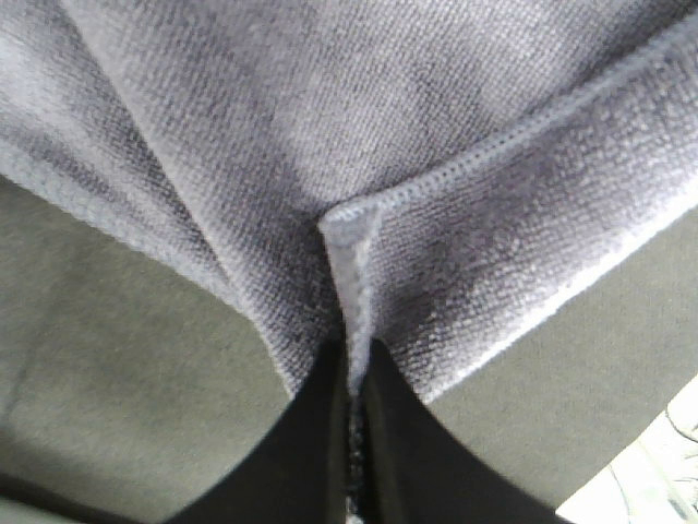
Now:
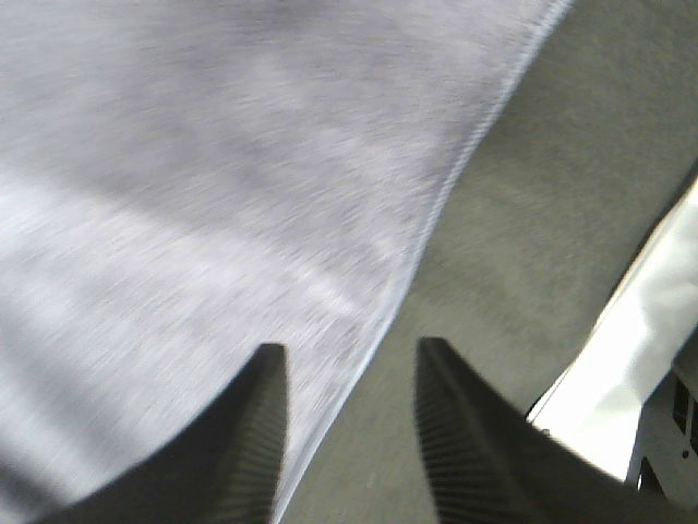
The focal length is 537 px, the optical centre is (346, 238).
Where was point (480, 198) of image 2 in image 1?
out of view
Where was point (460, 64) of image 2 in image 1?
out of view
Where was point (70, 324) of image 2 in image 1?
out of view
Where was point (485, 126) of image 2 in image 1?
out of view
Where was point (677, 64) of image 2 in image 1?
out of view
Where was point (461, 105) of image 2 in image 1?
out of view
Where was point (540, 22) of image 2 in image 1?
out of view
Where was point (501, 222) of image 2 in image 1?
out of view
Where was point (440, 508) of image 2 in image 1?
on the gripper
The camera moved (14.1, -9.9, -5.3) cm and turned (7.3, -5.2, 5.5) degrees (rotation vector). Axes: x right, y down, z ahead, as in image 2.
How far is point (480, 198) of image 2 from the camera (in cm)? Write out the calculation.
Same point in image 1: out of view, so can't triangulate
Estimated depth ≈ 18.2 cm
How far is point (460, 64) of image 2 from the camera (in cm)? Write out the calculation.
Same point in image 1: out of view, so can't triangulate
Estimated depth ≈ 16.3 cm
